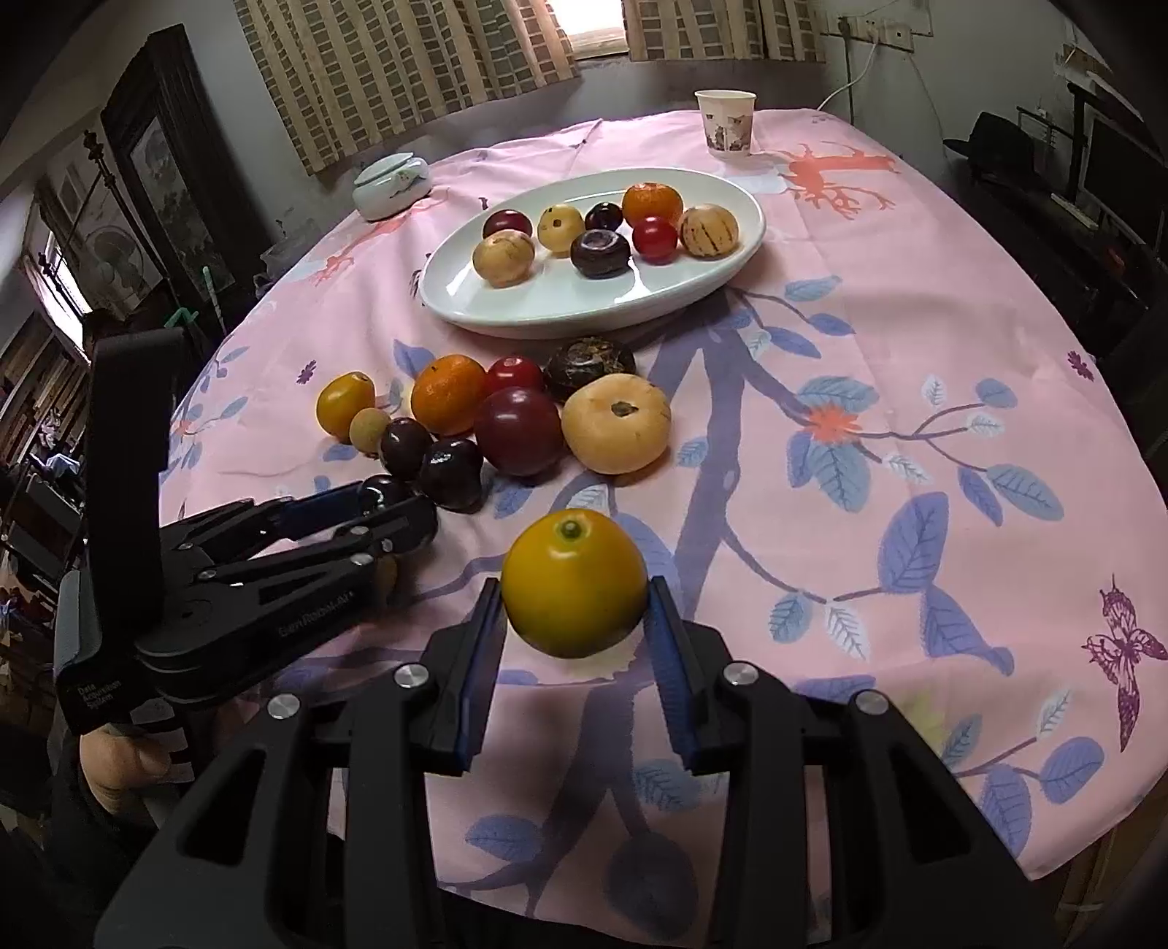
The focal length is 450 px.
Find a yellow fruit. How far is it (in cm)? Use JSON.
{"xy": [574, 578], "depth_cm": 10.2}
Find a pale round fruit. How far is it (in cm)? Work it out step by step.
Position in the image: (618, 420)
Endpoints: (570, 448), (667, 400)
Size in pixels = √((667 - 570)² + (448 - 400)²) = 108 px
Actual size ≈ 4.5 cm
Depth = focal length · actual size / size in pixels = 450 · 4.5 / 108 = 18.8 cm
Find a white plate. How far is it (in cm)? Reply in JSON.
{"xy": [557, 301], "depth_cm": 28.0}
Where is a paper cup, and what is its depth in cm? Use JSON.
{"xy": [728, 110], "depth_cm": 35.7}
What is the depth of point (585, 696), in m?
0.123
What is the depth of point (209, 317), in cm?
129.6
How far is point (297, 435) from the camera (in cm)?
28.5
